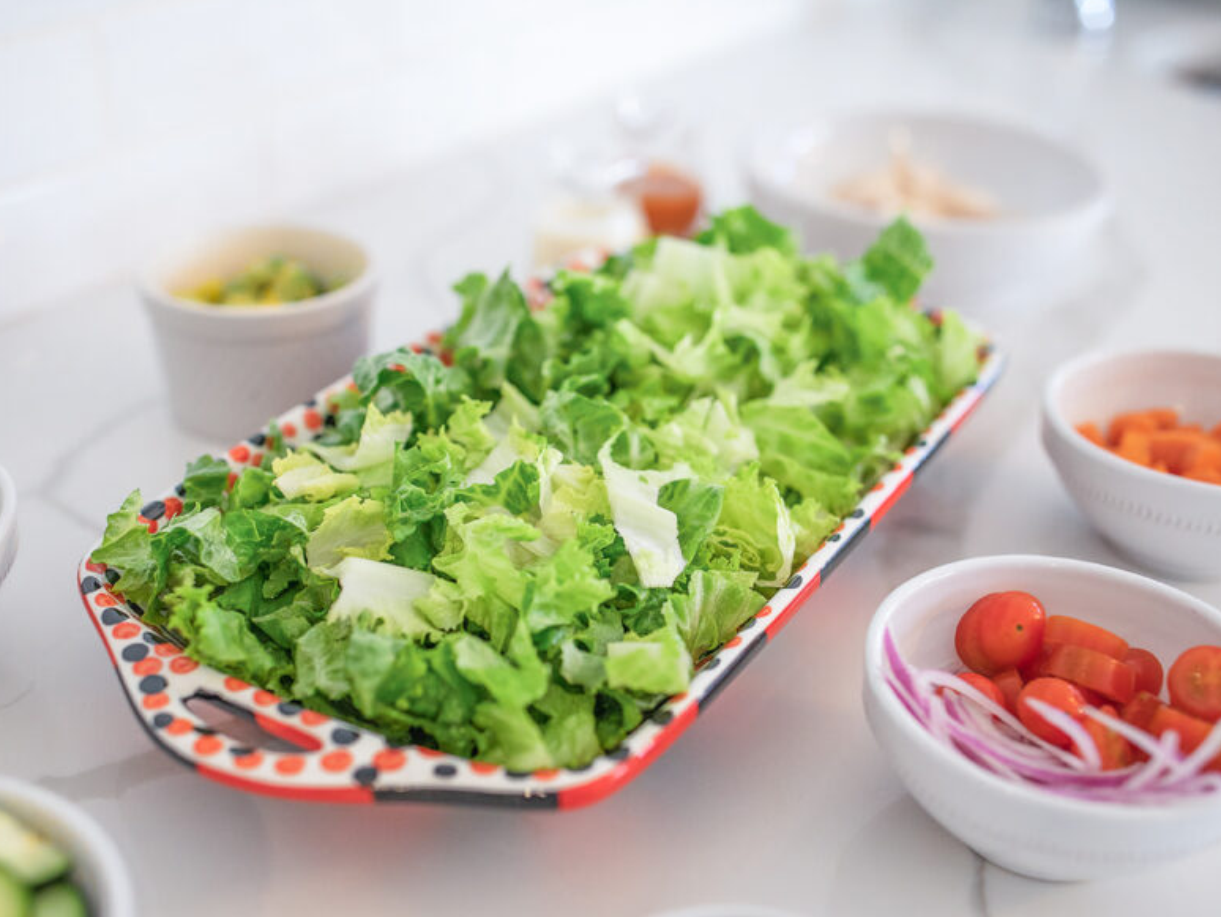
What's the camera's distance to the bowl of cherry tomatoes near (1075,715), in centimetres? ~62.7 cm
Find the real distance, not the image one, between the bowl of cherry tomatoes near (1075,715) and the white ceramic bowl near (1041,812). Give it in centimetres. ~5.6 cm
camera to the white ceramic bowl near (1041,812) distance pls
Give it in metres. ~0.583 m
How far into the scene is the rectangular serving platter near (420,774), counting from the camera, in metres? ~0.582 m
